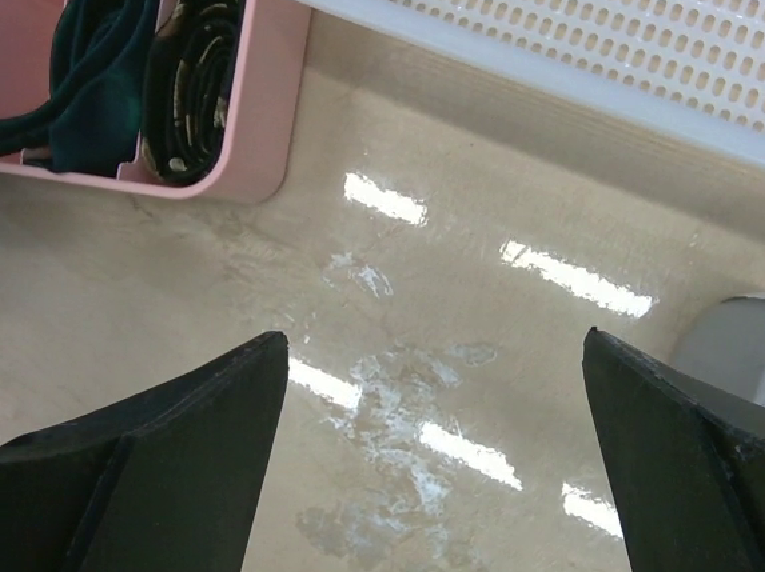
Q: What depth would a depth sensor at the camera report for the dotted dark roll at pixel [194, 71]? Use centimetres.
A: 27.9 cm.
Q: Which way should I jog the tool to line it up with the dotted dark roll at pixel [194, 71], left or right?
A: Left.
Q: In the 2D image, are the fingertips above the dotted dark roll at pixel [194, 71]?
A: No.
